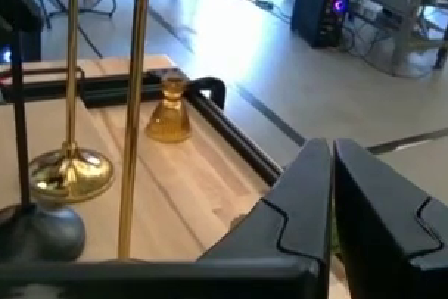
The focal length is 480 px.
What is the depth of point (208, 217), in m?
0.59
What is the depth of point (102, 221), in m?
0.34
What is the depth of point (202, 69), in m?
3.04
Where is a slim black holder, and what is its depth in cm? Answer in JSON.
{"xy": [27, 233], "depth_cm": 29.7}
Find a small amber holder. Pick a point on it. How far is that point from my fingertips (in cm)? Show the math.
Where the fingertips would meet: pixel (342, 163), depth ≈ 10.9 cm
Small amber holder: pixel (168, 127), depth ≈ 71.9 cm
Ahead = object depth - fingertip depth = 71.9 - 10.9 = 61.0 cm
Right of the fingertips ≈ -20.1 cm
Down from the fingertips ≈ 5.0 cm
Total distance = √(ahead² + right² + down²) = √(61.0² + (-20.1)² + 5.0²) = 64.4 cm
